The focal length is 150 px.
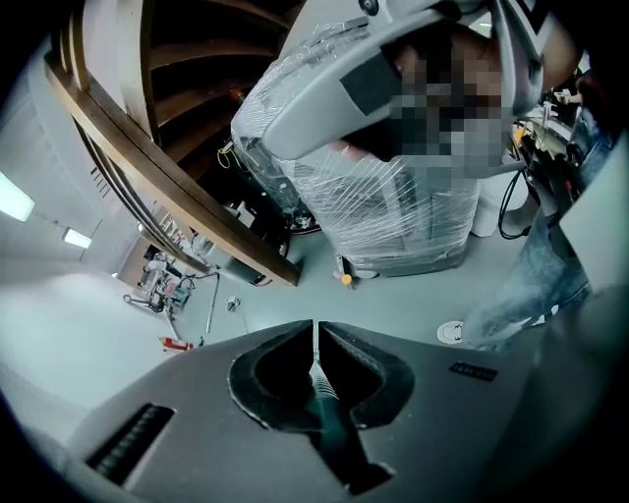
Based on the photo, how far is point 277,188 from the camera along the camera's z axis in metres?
0.55

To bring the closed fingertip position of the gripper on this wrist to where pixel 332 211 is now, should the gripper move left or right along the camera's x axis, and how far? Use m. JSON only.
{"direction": "right", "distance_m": 0.060}

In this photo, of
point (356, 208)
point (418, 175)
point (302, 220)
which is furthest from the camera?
point (302, 220)

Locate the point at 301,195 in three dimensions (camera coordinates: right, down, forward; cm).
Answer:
(-4.7, -20.5, 52.0)

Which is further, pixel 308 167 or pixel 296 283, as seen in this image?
pixel 296 283

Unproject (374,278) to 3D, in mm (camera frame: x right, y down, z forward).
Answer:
(412, 184, 959)

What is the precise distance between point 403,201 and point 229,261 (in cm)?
121.4

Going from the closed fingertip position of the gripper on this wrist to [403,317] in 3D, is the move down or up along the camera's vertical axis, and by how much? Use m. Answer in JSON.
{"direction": "down", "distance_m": 0.335}

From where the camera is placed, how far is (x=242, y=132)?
1.169 ft

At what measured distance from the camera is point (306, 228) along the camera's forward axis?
146.3cm

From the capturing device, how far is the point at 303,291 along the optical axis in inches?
47.16

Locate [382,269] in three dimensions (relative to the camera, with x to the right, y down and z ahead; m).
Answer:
(0.401, 0.107, 0.821)

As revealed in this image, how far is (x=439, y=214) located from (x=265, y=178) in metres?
0.65

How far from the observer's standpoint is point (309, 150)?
0.242 feet

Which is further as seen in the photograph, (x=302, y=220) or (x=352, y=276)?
(x=302, y=220)

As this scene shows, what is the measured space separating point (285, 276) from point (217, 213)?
665 millimetres

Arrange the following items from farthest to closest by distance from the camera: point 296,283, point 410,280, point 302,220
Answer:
point 302,220 → point 296,283 → point 410,280

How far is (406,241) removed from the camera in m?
0.56

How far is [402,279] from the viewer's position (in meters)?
0.86

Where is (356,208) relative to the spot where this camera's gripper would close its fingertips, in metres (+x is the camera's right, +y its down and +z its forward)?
(0.137, -0.201, 0.383)

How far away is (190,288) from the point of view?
2.53 meters

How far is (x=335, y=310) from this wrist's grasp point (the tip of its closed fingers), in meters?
0.96

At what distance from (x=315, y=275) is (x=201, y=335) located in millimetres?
1861

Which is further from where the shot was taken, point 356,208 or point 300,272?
point 300,272

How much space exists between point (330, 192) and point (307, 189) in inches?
3.13

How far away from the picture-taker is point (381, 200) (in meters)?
0.44

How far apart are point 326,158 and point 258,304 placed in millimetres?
1398
